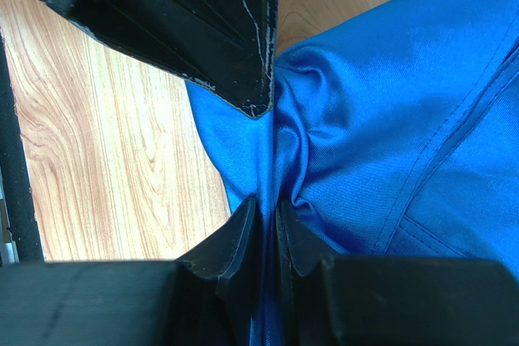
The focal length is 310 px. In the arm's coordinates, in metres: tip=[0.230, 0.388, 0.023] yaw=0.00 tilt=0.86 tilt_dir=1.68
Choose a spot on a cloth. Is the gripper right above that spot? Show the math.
Cloth: pixel (413, 141)
Going straight down, the gripper lands at: (263, 207)
Error right in the image ≈ 0.069 m
Error up in the image ≈ 0.031 m
Image right, in the arm's axes = (cos(yaw), sin(yaw)) = (cos(0.00), sin(0.00)) = (1.000, 0.000)
Image up, in the arm's axes = (-sin(yaw), cos(yaw)) = (0.000, 1.000)
Move = error right · image right + error up · image up = 0.069 · (1.000, 0.000) + 0.031 · (0.000, 1.000) = (0.069, 0.031) m
Target = tip + move = (0.230, 0.388) + (0.069, 0.031) = (0.299, 0.419) m
Distance to move = √(0.069² + 0.031²) = 0.076 m
Lined up (within 0.02 m)? 0.076 ≥ 0.02, so no
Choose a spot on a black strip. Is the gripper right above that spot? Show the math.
Black strip: pixel (13, 166)
Going straight down, the gripper lands at: (263, 207)
Error right in the image ≈ -0.172 m
Error up in the image ≈ 0.020 m
Image right, in the arm's axes = (cos(yaw), sin(yaw)) = (cos(0.00), sin(0.00)) = (1.000, 0.000)
Image up, in the arm's axes = (-sin(yaw), cos(yaw)) = (0.000, 1.000)
Move = error right · image right + error up · image up = -0.172 · (1.000, 0.000) + 0.020 · (0.000, 1.000) = (-0.172, 0.020) m
Target = tip + move = (0.230, 0.388) + (-0.172, 0.020) = (0.058, 0.408) m
Distance to move = √((-0.172)² + 0.020²) = 0.173 m
Lined up (within 0.02 m)? 0.173 ≥ 0.02, so no
